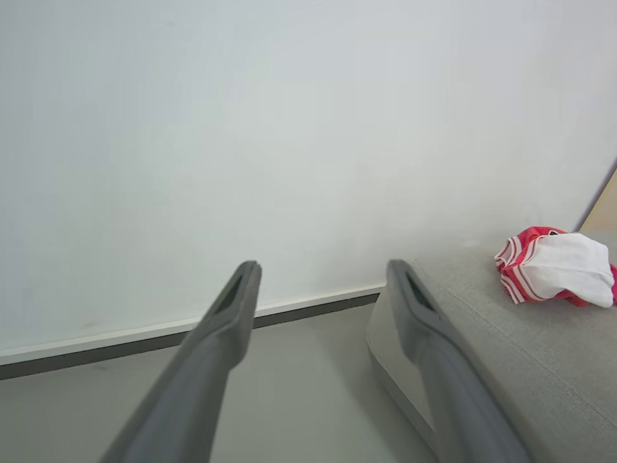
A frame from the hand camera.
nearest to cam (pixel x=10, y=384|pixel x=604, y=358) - pixel x=604, y=358
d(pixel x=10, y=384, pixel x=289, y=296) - 58 cm
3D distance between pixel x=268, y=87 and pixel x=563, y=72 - 89 cm
